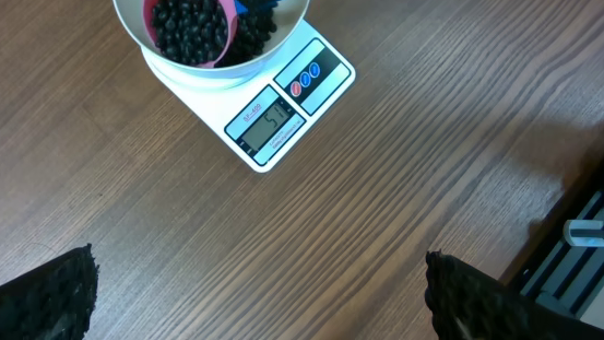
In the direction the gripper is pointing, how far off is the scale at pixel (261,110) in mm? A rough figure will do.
267 mm.
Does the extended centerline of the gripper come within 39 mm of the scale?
No.
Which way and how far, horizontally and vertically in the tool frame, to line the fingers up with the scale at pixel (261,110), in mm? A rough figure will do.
Left by 7 mm, down by 57 mm.
